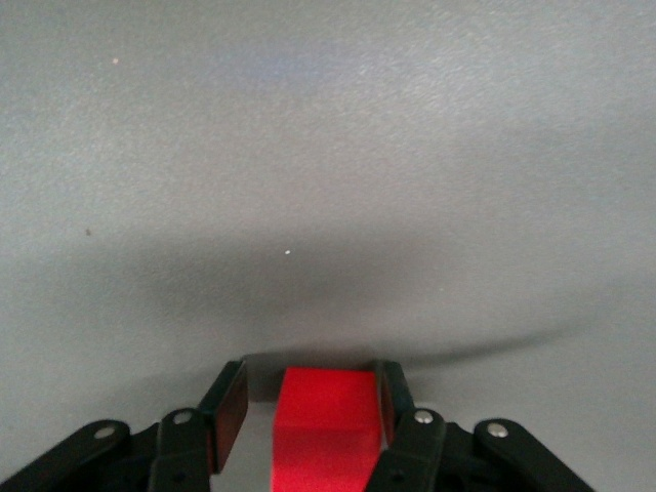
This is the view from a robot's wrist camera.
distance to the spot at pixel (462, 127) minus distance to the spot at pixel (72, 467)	44 millimeters.
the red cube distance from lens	123 millimeters.
